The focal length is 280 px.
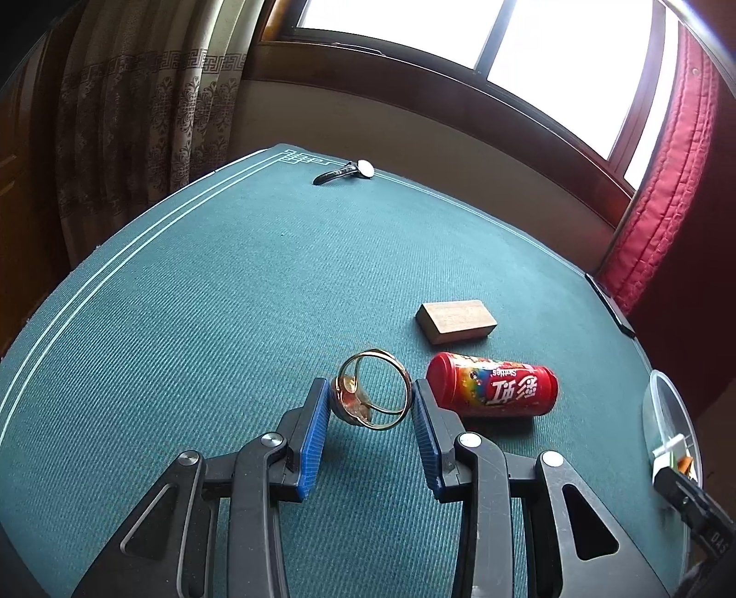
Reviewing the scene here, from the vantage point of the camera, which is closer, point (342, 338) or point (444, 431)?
point (444, 431)

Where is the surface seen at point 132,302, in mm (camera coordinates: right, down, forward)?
(-150, -6, 133)

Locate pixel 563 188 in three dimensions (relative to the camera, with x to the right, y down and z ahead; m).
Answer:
(0.479, -0.303, 0.528)

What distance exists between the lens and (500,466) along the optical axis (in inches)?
2.47

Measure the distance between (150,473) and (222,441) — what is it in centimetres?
4.1

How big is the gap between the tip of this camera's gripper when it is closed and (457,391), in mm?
44

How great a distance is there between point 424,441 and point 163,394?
0.121 meters

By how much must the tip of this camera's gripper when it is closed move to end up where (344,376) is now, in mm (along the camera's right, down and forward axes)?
(-11, -6, -9)

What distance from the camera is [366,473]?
0.380 ft

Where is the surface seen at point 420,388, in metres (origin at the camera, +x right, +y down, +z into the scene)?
(0.021, 0.031, 0.110)

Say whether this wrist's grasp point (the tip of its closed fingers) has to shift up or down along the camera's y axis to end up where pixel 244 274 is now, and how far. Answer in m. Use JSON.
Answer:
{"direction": "up", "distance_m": 0.061}

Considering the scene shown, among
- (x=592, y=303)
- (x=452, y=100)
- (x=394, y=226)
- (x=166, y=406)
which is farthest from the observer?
(x=452, y=100)

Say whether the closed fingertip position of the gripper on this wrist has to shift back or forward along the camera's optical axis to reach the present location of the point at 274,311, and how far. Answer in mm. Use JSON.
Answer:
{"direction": "forward", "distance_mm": 36}

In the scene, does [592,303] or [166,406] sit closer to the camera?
[166,406]

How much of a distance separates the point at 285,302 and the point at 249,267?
4.3 cm

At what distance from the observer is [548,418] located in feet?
0.549

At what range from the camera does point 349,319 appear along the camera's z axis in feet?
0.593

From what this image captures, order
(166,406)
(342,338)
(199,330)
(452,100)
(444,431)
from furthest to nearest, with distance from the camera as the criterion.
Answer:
(452,100) → (342,338) → (199,330) → (166,406) → (444,431)

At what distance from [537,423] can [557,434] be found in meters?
0.022

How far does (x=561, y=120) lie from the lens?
515mm

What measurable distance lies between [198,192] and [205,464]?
28.5cm

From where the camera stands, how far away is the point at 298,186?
0.309m

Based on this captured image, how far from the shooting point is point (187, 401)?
0.111 metres

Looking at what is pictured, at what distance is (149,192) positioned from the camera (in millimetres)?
514

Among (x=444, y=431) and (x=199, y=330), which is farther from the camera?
(x=199, y=330)

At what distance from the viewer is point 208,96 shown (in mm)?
432

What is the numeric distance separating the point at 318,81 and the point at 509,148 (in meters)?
0.460
